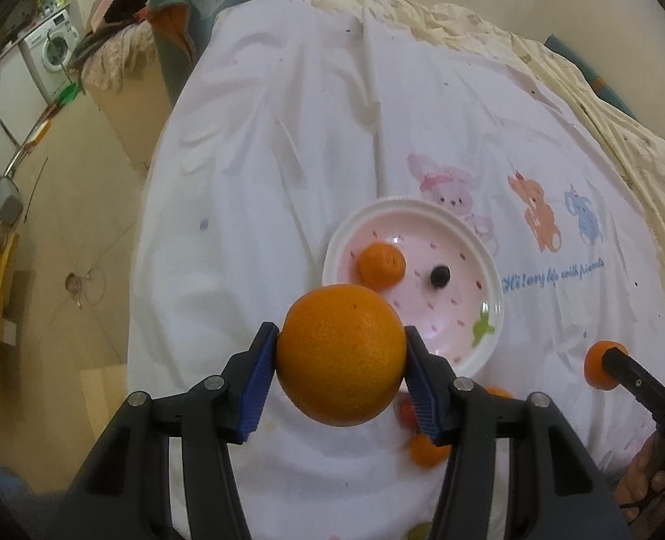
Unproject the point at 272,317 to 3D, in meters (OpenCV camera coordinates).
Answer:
(-0.050, 0.039, 0.221)

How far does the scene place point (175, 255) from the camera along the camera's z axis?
8.70 inches

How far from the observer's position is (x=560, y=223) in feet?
1.09

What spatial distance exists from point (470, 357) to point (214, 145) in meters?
0.35

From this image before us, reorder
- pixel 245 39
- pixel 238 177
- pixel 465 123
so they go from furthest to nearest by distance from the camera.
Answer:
pixel 465 123 > pixel 245 39 > pixel 238 177

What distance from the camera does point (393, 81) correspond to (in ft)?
1.21

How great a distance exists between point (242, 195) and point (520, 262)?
1.106 ft

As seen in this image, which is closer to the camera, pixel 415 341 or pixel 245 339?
pixel 415 341

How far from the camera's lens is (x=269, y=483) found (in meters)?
0.17

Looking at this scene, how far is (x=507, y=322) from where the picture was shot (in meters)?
0.27

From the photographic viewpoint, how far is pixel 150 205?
0.25m

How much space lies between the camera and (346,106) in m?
0.34

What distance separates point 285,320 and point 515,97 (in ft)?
2.40

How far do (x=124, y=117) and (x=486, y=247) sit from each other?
2.935ft

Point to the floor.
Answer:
[69,242]

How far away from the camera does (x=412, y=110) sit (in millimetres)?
368

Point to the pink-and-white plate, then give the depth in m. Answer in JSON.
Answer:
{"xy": [470, 358], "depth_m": 0.236}

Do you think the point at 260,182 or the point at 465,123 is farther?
the point at 465,123

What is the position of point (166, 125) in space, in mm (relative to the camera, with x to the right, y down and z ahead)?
(-206, -176, 258)
